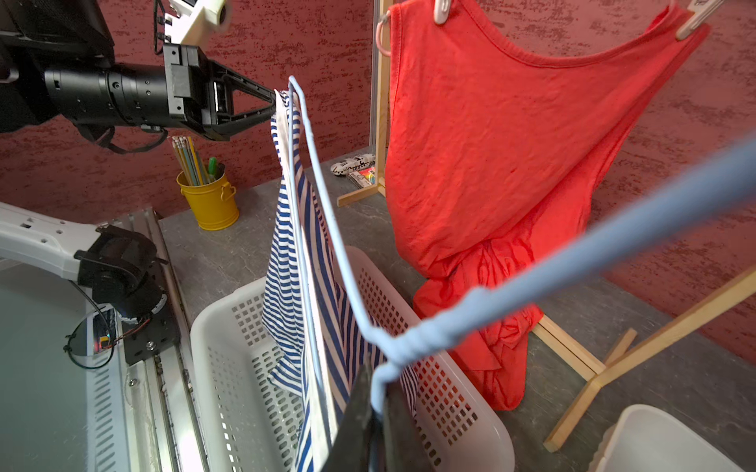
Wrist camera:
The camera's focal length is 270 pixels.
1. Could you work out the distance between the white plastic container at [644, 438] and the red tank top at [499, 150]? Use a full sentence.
As the crow flies, the white plastic container at [644, 438] to the red tank top at [499, 150] is 40.8 centimeters.
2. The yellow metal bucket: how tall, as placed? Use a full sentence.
The yellow metal bucket rises 10.8 centimeters from the work surface.
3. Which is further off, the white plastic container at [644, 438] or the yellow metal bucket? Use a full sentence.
Comparing the white plastic container at [644, 438] with the yellow metal bucket, the object at greater depth is the yellow metal bucket.
